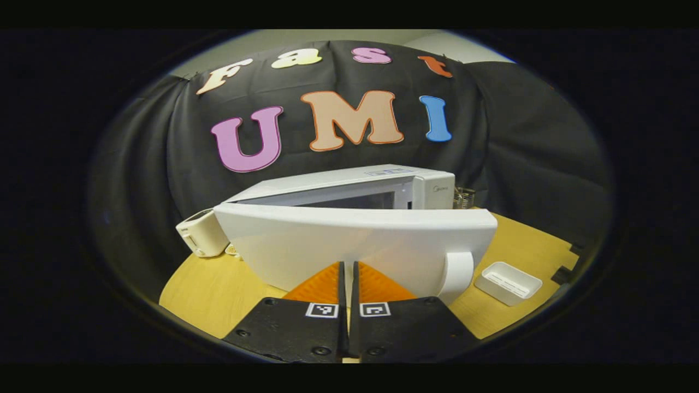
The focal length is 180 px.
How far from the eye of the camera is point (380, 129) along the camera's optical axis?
2.012 feet

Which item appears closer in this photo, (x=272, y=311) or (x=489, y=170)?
(x=272, y=311)

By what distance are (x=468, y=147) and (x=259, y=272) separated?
0.98 m

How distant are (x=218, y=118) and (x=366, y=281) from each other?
762 mm

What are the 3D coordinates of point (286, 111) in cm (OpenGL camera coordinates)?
(-22.7, 36.5, -52.4)

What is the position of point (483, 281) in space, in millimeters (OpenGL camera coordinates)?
(243, -167, -215)

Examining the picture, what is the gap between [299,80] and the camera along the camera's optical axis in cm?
48.8

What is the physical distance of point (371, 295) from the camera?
9.4 cm

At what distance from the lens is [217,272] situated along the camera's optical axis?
14.13 inches

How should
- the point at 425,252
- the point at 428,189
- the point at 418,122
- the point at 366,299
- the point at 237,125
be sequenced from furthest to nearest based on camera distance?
the point at 418,122
the point at 237,125
the point at 428,189
the point at 425,252
the point at 366,299

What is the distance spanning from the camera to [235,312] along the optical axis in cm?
22.7

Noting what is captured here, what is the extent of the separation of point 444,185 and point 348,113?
47.4cm

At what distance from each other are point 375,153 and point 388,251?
22.45 inches

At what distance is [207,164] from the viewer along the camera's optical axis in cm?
50.6

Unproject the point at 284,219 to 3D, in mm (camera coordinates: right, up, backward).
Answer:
(-62, -20, -155)

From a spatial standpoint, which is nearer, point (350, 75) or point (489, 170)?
point (350, 75)

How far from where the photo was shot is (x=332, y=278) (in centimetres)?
11.5

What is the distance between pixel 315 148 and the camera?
0.59 m

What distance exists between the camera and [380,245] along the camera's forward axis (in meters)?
0.14

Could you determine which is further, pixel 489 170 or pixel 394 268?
pixel 489 170

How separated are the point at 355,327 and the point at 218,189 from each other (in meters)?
0.74

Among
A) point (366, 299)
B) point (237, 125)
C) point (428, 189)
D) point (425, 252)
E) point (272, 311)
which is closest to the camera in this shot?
point (272, 311)

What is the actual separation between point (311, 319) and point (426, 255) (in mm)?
109
